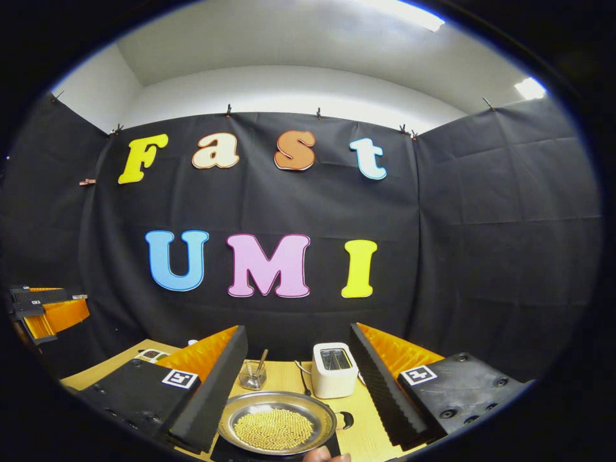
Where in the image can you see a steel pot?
(276, 427)

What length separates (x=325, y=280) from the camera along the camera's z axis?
3.080ft

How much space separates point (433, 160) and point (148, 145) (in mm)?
1730

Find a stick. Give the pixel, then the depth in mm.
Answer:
(263,358), 593 mm

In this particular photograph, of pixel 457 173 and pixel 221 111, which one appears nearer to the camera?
pixel 457 173

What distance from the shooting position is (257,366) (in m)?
0.598

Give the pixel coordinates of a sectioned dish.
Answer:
(151,354)

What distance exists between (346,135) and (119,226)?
140.3cm

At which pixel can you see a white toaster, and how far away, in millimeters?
(333, 369), 478 millimeters

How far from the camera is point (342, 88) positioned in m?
1.333

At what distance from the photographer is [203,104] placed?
1029mm

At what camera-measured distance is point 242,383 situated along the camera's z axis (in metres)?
0.498

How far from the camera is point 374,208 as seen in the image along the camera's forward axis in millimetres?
1048

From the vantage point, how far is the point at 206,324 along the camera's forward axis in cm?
82.0

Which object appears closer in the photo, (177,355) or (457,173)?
(177,355)

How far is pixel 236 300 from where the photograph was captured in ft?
2.849

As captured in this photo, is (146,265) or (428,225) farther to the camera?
(428,225)

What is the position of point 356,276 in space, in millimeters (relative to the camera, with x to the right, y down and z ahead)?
(238, 248, 963)

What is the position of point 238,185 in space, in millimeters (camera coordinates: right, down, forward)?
(-339, -254, 950)

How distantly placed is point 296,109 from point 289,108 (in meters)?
0.050

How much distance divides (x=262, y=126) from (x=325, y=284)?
3.402ft

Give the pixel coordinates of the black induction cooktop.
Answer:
[333, 445]
